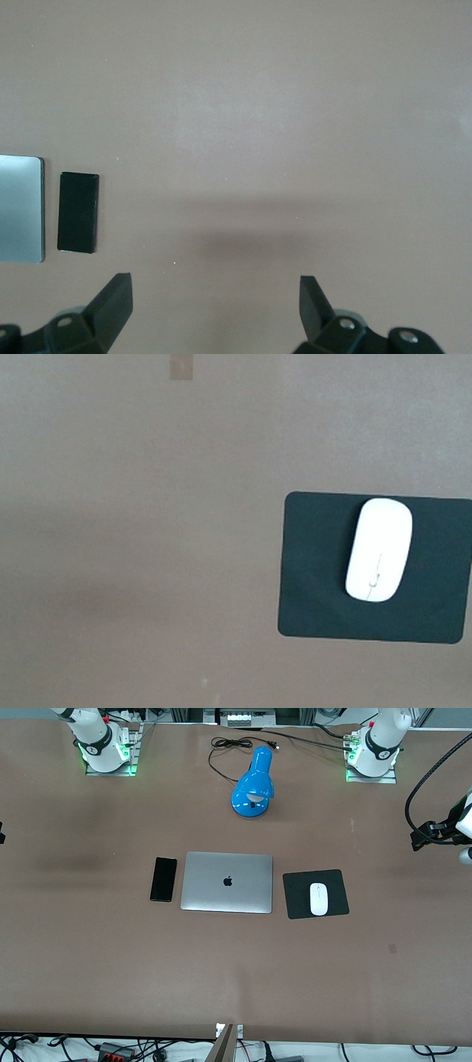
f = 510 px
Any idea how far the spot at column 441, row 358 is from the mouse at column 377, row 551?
Approx. 21.1 cm.

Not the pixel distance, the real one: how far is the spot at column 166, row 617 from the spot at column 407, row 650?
Approx. 27.5 cm.

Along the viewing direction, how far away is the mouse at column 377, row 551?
Approx. 54.2 cm.

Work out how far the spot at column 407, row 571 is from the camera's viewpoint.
Approx. 56.3 cm.

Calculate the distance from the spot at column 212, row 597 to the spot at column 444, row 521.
Approx. 26.6 cm.

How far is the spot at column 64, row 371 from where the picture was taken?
Approx. 52.8 cm.

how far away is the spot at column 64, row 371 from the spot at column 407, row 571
Approx. 42.9 cm.

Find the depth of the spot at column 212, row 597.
Approx. 56.5 cm.

